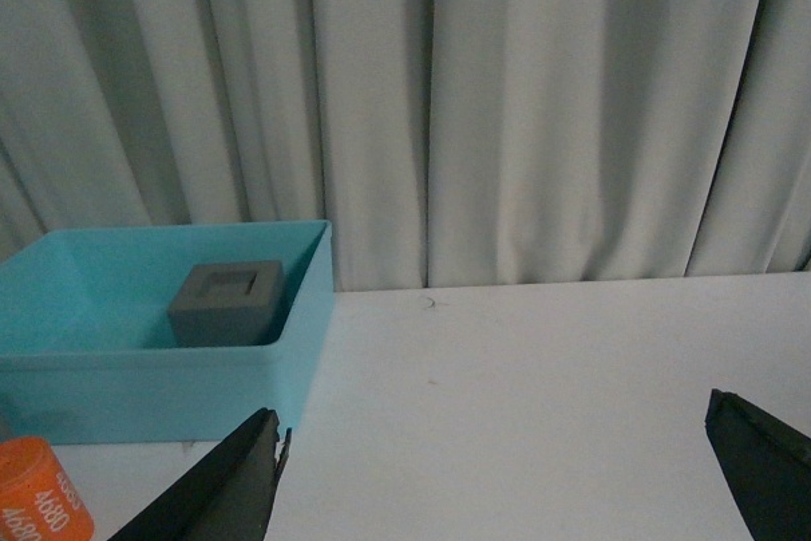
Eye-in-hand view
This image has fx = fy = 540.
Do you need to move left to be aligned with the orange cylinder near (36, 505)? Yes
